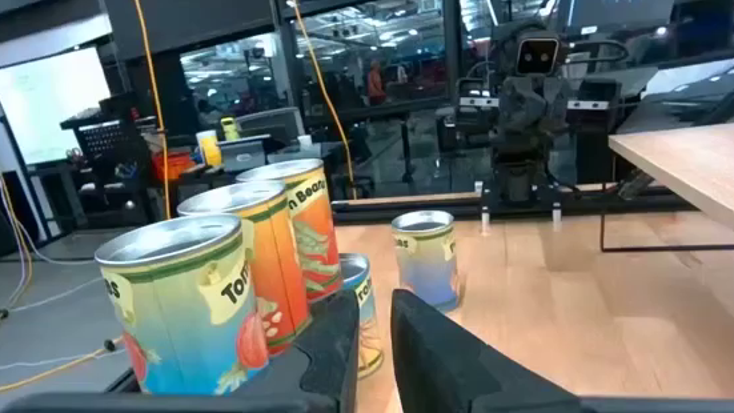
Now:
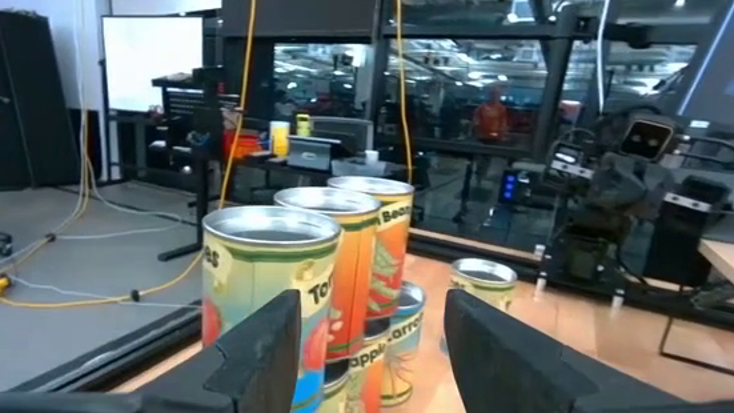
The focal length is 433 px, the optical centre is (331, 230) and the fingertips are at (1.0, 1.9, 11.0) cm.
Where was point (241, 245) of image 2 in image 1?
[135, 268]
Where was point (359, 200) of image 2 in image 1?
[265, 188]
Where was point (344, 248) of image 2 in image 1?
[258, 240]
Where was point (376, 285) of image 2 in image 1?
[311, 266]
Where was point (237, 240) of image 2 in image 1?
[129, 264]
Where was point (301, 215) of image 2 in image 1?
[202, 219]
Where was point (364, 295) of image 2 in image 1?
[297, 279]
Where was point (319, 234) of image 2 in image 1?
[219, 233]
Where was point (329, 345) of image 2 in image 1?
[273, 339]
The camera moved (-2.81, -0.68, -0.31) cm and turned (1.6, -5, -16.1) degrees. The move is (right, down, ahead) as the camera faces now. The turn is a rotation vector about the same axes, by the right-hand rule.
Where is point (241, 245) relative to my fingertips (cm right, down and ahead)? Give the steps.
Same point in image 1: (135, 268)
Lens distortion: small
Corrected for the turn = (135, 268) rotated by (-1.6, 5, 16.1) degrees = (174, 230)
Parallax in x = 174 − 241 = -67 px
Pixels from centre = 174 − 331 = -157 px
Depth = (focal length × move right − pixels from centre × move ahead) ÷ parallax = (433 × (-2.81) − (-157) × (-0.31)) ÷ (-67) = (-1216.73 − 48.67) ÷ (-67) = -1265.4 ÷ (-67) = 18.9 cm
Right of the camera = (x − centre x) × depth ÷ focal length = (241 − 331) × 18.9 ÷ 433 = -3.9 cm
Down from the camera = (y − centre y) × depth ÷ focal length = (245 − 230) × 18.9 ÷ 433 = 0.7 cm
Offset = (right, down, depth) − fingertips = (-3.9, 0.7, 18.9) − (1.0, 1.9, 11.0) = (-4.9, -1.2, 7.9) cm
Would the fingertips close on that exact spot? no
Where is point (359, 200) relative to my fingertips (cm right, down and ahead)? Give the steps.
Same point in image 1: (265, 188)
Lens distortion: small
Corrected for the turn = (265, 188) rotated by (-1.6, 5, 16.1) degrees = (315, 189)
Parallax in x = 315 − 359 = -44 px
Pixels from centre = 315 − 331 = -16 px
Depth = (focal length × move right − pixels from centre × move ahead) ÷ parallax = (433 × (-2.81) − (-16) × (-0.31)) ÷ (-44) = (-1216.73 − 4.96) ÷ (-44) = -1221.69 ÷ (-44) = 27.8 cm
Right of the camera = (x − centre x) × depth ÷ focal length = (359 − 331) × 27.8 ÷ 433 = 1.8 cm
Down from the camera = (y − centre y) × depth ÷ focal length = (200 − 230) × 27.8 ÷ 433 = -1.9 cm
Offset = (right, down, depth) − fingertips = (1.8, -1.9, 27.8) − (1.0, 1.9, 11.0) = (0.8, -3.8, 16.8) cm
Would the fingertips close on that exact spot? no
